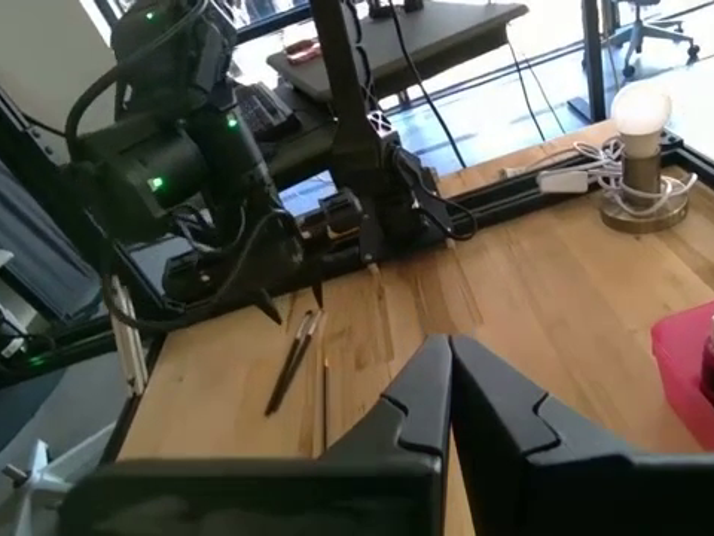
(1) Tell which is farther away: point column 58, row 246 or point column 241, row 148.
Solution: Out of point column 58, row 246 and point column 241, row 148, the one further from the camera is point column 58, row 246.
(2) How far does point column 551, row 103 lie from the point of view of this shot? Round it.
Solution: Point column 551, row 103 has a depth from the camera of 2.8 m.
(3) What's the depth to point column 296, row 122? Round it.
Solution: Seen from the camera, point column 296, row 122 lies at a depth of 1.0 m.
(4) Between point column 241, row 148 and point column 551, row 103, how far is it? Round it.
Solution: Between point column 551, row 103 and point column 241, row 148, the distance is 2.9 m.
